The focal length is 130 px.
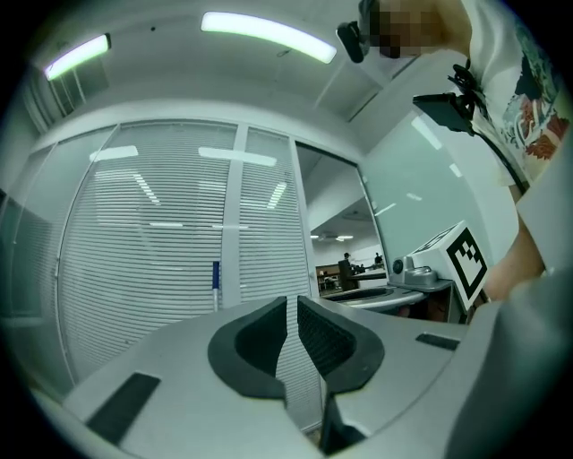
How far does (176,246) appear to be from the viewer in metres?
0.559

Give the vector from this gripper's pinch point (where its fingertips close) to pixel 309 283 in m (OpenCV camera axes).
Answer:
(0.099, 0.282, 0.672)

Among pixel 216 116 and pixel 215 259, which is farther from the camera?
pixel 216 116

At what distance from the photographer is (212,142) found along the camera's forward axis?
83.6cm

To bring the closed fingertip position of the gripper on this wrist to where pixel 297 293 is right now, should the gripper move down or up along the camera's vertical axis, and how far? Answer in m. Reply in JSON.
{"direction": "down", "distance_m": 0.320}

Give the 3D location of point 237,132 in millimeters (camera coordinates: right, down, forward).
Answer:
(-451, -805, 945)

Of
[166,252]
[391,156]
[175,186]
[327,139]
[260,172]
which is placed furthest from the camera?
[327,139]

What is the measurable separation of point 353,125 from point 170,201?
296.4cm

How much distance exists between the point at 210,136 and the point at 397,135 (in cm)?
176.6

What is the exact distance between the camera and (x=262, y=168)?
92.9cm

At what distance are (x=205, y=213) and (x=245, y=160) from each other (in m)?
0.493

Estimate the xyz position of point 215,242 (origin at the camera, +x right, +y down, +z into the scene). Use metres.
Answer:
(-0.399, 0.073, 0.650)

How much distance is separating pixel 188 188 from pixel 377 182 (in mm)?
1726

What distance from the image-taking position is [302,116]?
1434 mm

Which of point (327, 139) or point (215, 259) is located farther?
point (327, 139)

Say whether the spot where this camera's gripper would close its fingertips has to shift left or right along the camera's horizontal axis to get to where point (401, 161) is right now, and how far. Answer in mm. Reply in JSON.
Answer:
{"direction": "right", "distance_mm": 1085}

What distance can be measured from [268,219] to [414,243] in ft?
4.220

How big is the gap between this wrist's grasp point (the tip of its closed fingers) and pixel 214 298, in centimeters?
59.9

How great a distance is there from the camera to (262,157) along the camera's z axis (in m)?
0.963

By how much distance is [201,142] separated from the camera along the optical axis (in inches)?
31.51

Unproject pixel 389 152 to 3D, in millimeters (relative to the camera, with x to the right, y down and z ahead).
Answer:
(1043, -813, 1155)

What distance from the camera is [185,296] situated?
0.506 m

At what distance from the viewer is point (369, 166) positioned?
140.8 centimetres

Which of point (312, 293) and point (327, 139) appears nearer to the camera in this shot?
point (312, 293)

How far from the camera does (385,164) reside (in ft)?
3.983

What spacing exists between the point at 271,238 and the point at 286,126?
47.38 inches

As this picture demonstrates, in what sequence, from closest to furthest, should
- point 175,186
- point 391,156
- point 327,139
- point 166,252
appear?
point 166,252, point 175,186, point 391,156, point 327,139
